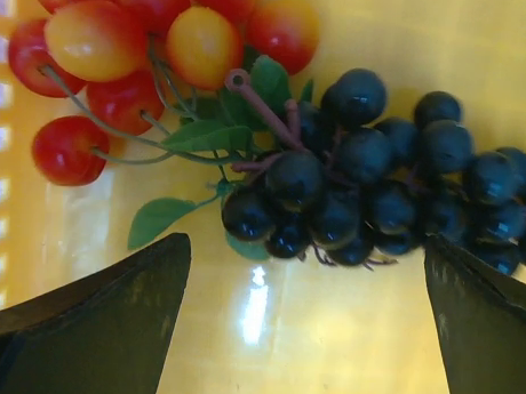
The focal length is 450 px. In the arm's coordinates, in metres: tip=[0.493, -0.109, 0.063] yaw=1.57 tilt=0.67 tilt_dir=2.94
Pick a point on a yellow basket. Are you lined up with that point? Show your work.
Yellow basket: at (307, 362)
Spot straight below the gripper: (305, 246)
Error right in the picture ~ 0.005 m
Error up in the picture ~ -0.071 m
Picture right, in the arm's axes = (cos(yaw), sin(yaw)) = (cos(1.57), sin(1.57)) = (0.001, 1.000)
Picture up, in the arm's axes = (-sin(yaw), cos(yaw)) = (-1.000, 0.001)
Move = error right * picture right + error up * picture up = 0.005 * (0.001, 1.000) + (-0.071) * (-1.000, 0.001) = (0.071, 0.005) m
New position = tip + move = (0.493, -0.109) + (0.071, 0.005) = (0.564, -0.104) m
Distance to move = sqrt(0.071**2 + 0.005**2) = 0.071 m
Lined up (within 0.02 m)? 0.071 >= 0.02, so no
